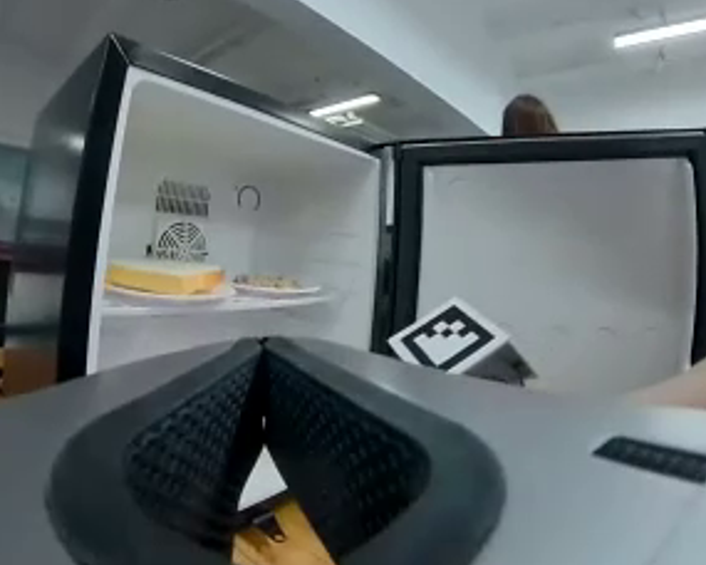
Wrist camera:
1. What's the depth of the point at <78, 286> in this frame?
Approx. 21.9 cm.
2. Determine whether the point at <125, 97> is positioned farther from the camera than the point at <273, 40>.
No.
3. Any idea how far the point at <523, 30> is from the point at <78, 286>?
Approx. 459.7 cm.
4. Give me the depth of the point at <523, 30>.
Approx. 338.4 cm.
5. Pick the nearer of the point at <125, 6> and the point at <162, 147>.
The point at <162, 147>.
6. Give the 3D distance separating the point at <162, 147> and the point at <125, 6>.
Approx. 311.9 cm.
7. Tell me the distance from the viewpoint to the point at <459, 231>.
Approx. 48.6 cm.
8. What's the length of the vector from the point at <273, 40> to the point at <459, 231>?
Approx. 345.4 cm.
